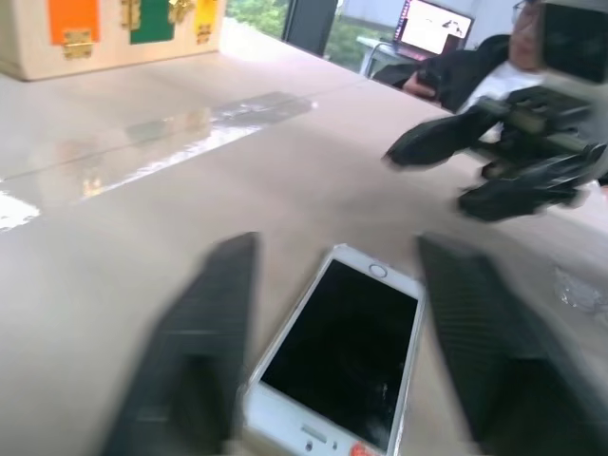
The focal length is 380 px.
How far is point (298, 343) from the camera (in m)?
0.155
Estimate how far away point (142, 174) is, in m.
0.224
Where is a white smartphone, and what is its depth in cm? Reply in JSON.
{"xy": [326, 393], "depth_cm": 13.9}
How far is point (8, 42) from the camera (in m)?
0.254
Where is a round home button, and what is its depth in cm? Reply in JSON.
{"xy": [376, 270], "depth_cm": 20.7}
